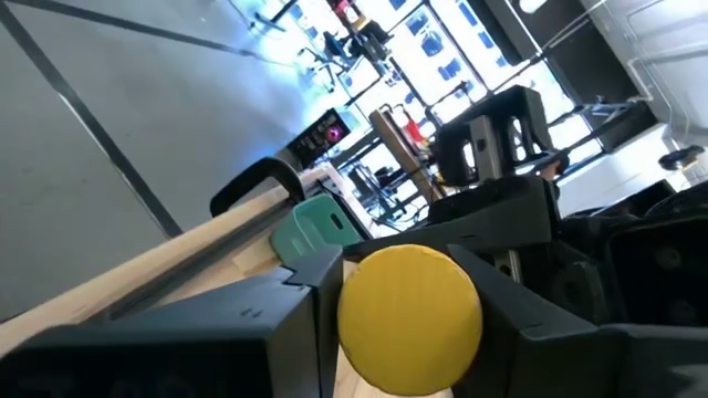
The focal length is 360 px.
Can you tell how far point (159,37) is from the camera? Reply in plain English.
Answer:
Looking through the camera, point (159,37) is about 2.29 m away.
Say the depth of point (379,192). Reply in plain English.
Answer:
The distance from the camera to point (379,192) is 3.27 m.
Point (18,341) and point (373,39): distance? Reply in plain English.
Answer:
The distance of point (18,341) from point (373,39) is about 4.58 m.
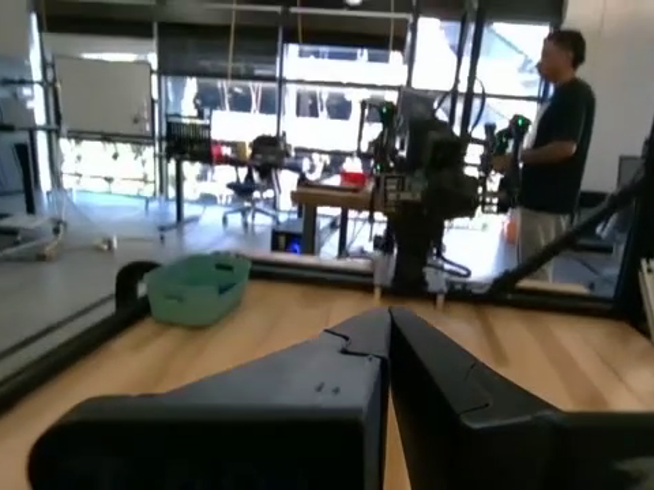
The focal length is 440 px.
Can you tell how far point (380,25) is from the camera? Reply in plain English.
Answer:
Looking through the camera, point (380,25) is about 4.58 m away.
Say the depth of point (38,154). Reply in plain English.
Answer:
The distance from the camera to point (38,154) is 4.18 m.
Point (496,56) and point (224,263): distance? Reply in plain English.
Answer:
The distance of point (496,56) from point (224,263) is about 4.78 m.
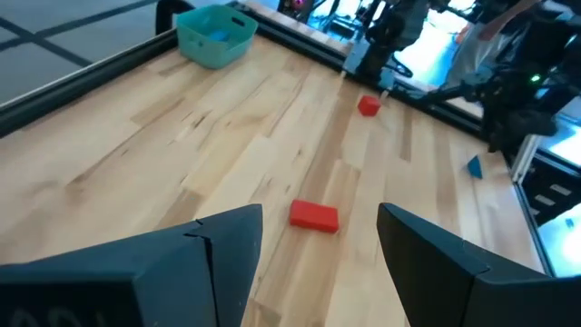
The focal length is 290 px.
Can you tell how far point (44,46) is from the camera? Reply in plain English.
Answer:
Looking through the camera, point (44,46) is about 1.72 m away.
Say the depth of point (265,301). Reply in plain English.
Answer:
The distance from the camera to point (265,301) is 0.29 m.
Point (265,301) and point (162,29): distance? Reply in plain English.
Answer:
The distance of point (265,301) from point (162,29) is about 0.59 m.
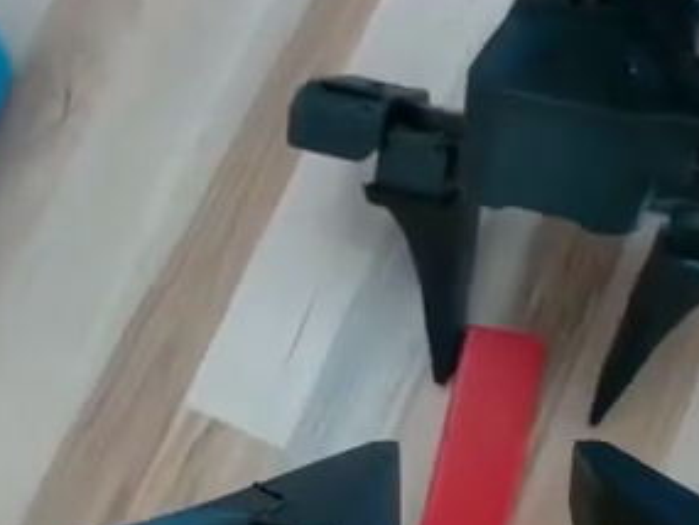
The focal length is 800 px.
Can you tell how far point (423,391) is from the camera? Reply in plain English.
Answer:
Looking through the camera, point (423,391) is about 0.30 m away.
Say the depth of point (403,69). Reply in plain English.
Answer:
The distance from the camera to point (403,69) is 0.34 m.
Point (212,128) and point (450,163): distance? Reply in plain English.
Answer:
The distance of point (212,128) from point (450,163) is about 0.12 m.
